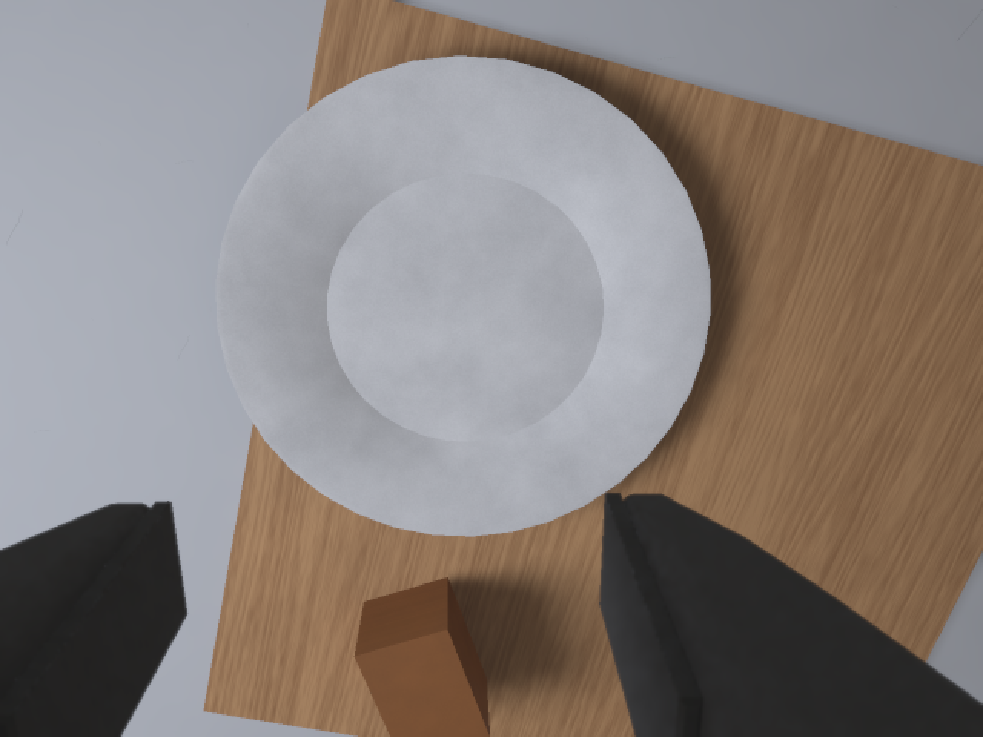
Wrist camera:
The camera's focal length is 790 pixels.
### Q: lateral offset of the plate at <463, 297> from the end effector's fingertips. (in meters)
right by 0.008

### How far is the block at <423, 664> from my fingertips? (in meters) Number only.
0.340

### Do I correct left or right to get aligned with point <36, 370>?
left

